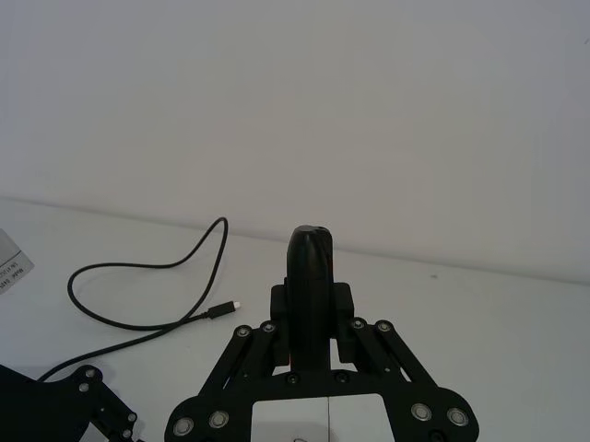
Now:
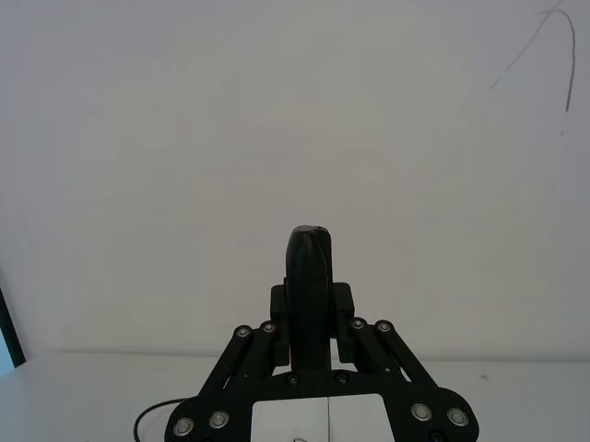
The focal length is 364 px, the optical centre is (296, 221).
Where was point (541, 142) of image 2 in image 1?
[565, 47]
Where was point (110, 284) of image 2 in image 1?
[71, 130]
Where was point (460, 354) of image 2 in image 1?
[419, 255]
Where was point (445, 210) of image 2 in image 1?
[445, 106]
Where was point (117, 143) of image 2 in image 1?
out of view
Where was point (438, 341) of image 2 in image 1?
[402, 240]
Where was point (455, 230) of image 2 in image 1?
[449, 130]
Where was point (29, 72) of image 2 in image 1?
out of view
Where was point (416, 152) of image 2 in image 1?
[431, 33]
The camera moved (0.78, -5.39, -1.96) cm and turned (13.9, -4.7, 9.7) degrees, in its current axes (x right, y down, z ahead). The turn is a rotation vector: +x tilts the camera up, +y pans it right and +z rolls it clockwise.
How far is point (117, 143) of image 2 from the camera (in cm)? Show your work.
Same point in image 1: out of view, so can't triangulate
Depth ≈ 54.0 cm
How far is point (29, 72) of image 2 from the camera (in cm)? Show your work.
Same point in image 1: out of view, so can't triangulate
Depth ≈ 52.6 cm
